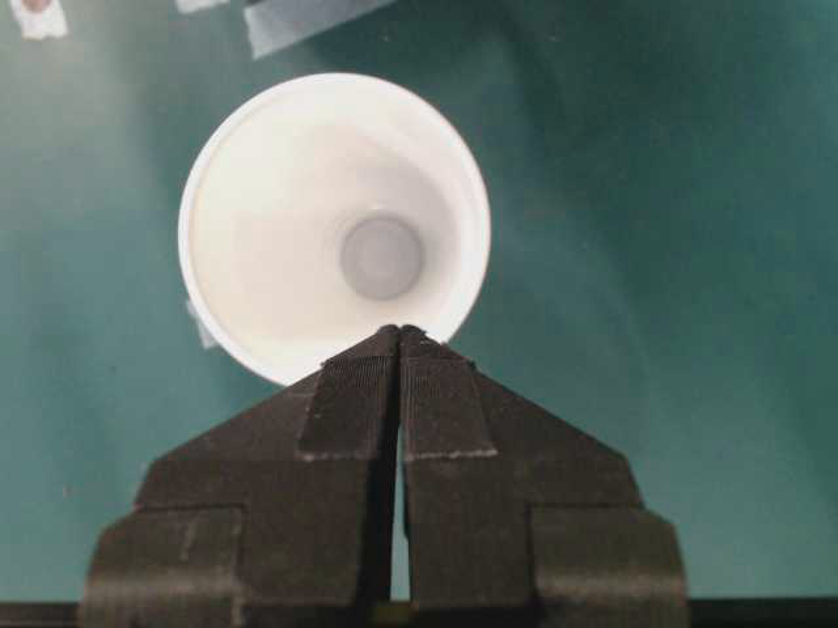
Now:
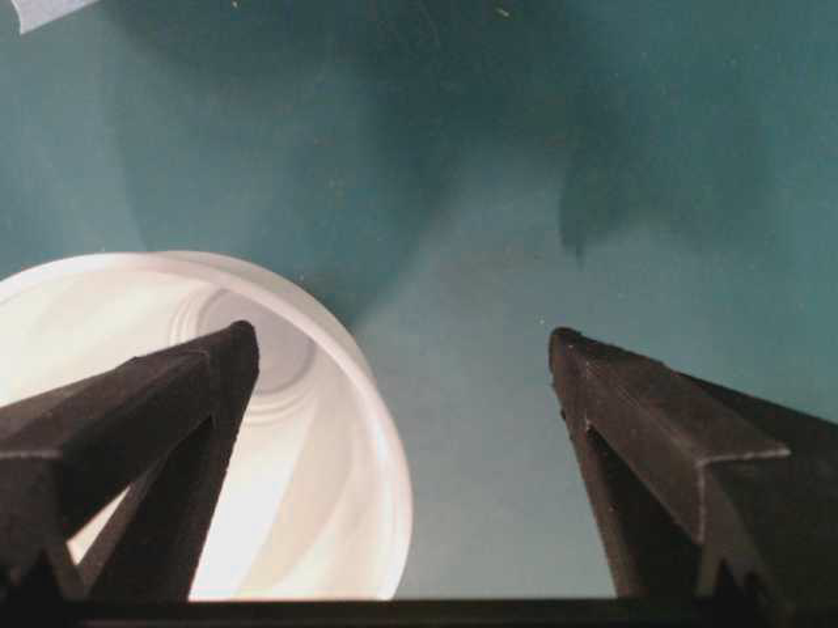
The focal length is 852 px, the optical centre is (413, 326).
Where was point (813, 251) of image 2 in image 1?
[783, 192]
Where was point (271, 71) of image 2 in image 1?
[392, 73]
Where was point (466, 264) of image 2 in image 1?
[524, 203]
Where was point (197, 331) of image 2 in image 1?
[330, 250]
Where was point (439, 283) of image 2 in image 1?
[504, 216]
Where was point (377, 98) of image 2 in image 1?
[462, 89]
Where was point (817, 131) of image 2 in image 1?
[773, 106]
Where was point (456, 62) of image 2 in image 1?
[514, 65]
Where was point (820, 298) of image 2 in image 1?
[793, 228]
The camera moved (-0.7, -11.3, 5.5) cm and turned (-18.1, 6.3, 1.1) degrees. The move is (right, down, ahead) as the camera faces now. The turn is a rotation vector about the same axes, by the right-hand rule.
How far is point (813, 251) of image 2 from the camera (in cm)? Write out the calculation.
In image 1: (783, 192)
Lens distortion: small
With the camera's turn undone = (783, 192) rotated by (18.1, -6.3, -1.1) degrees = (703, -103)
Disparity in y = -103 - 251 = -354 px
Pixels from centre = -103 - 326 = -429 px
Depth = (focal length × move down - pixels from centre × move ahead) / disparity = (852 × (-11.3) - (-429) × 5.5) / (-354) = (-9627.6 - (-2359.5)) / (-354) = -7268.1 / (-354) = 20.5 cm
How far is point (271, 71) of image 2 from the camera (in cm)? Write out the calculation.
In image 1: (392, 73)
Lens distortion: small
With the camera's turn undone = (392, 73) rotated by (18.1, -6.3, -1.1) degrees = (277, -266)
Disparity in y = -266 - 71 = -337 px
Pixels from centre = -266 - 326 = -592 px
Depth = (focal length × move down - pixels from centre × move ahead) / disparity = (852 × (-11.3) - (-592) × 5.5) / (-337) = (-9627.6 - (-3256)) / (-337) = -6371.6 / (-337) = 18.9 cm
